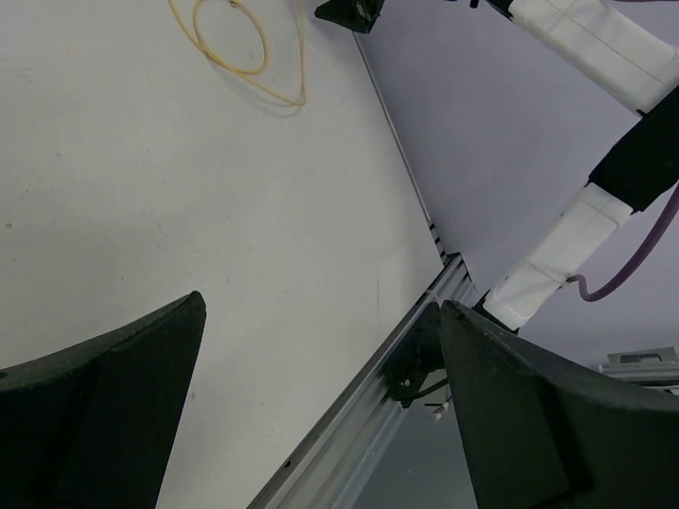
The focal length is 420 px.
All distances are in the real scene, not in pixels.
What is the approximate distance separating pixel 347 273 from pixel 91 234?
309mm

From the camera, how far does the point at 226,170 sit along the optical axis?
1.385 feet

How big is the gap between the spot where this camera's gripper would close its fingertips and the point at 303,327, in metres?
0.316

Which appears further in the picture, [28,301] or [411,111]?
[411,111]

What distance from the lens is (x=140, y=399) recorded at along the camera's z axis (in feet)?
0.336

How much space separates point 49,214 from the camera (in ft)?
0.940

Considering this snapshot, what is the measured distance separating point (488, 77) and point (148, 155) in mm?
587

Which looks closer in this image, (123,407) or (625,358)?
(123,407)

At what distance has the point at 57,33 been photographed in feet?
1.050

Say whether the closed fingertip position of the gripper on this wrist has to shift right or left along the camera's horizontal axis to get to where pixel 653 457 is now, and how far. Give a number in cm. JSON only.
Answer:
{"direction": "right", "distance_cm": 4.5}

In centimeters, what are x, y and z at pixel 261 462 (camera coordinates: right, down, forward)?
(-6.9, 18.7, 37.5)

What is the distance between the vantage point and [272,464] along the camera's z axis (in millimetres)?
384

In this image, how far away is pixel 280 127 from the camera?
50.5 centimetres

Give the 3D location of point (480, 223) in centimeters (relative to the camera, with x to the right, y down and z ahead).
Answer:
(27.6, -6.6, 80.7)

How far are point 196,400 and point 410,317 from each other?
37.3 cm

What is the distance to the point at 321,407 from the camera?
1.482 ft

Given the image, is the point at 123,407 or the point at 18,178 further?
the point at 18,178

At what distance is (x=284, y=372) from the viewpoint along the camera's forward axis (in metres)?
0.421

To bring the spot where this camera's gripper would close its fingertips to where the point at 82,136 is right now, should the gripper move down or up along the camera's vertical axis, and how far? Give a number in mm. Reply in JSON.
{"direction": "up", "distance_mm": 111}

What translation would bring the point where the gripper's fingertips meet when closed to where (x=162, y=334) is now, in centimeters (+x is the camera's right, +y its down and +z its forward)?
(-4.3, 0.4, -3.4)

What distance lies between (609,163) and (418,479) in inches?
17.75

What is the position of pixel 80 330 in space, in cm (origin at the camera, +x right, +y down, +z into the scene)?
(-17.9, 5.1, 28.6)

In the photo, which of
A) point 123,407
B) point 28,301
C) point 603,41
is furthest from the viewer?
point 603,41

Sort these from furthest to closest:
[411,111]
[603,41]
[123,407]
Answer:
[411,111] > [603,41] > [123,407]

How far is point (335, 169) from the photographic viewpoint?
0.578m

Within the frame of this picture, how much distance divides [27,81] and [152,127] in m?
0.093

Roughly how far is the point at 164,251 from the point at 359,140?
389 millimetres
